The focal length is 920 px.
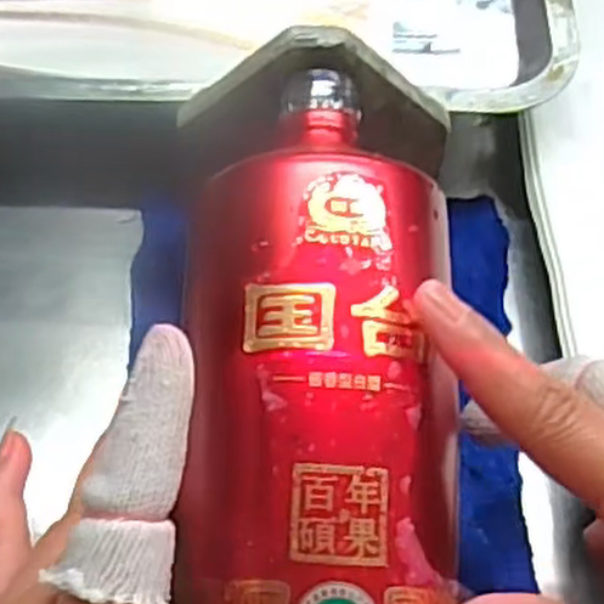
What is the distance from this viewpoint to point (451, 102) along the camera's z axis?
15.01 inches

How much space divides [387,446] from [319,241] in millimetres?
58

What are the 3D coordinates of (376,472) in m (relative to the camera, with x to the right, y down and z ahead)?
(0.019, 0.044, 0.238)

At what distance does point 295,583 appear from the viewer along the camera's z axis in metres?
0.23

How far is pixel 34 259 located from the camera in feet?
1.34

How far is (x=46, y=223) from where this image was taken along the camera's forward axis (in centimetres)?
42.0

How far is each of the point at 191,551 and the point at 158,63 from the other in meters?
0.23

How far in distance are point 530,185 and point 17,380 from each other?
23.6cm

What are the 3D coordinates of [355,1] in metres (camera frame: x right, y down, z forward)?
(0.023, -0.133, 0.412)

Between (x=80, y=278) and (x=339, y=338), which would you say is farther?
(x=80, y=278)

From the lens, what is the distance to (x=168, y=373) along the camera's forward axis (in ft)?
0.75

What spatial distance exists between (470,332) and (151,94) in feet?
0.63

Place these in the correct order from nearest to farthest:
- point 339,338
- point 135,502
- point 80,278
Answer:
point 135,502 → point 339,338 → point 80,278

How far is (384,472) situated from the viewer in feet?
0.78

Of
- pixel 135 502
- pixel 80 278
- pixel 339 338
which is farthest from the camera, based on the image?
pixel 80 278

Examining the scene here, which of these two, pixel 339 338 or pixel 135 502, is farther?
pixel 339 338

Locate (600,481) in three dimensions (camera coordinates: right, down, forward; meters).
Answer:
(0.075, 0.046, 0.241)

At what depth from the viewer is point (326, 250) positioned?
0.830 feet

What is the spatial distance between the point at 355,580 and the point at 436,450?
49 mm

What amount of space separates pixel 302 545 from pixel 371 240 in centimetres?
8.5

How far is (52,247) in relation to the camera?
16.20 inches

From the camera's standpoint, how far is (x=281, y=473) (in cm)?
23.6
